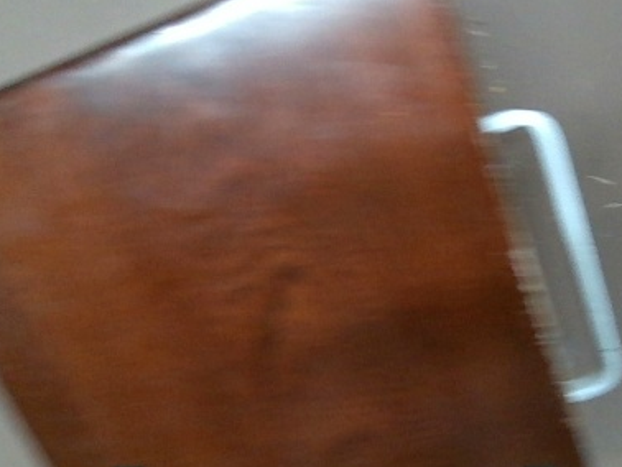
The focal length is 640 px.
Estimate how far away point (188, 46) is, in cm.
25.5
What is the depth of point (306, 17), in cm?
25.1
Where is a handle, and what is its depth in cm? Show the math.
Location: (548, 212)
Endpoints: (517, 110), (593, 396)
Size in pixels = √((593 - 517)² + (396 - 110)²) = 296 px
True size ≈ 24.1 cm
Depth = focal length · true size / size in pixels = 640 · 24.1 / 296 = 52.1 cm
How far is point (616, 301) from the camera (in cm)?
50.2
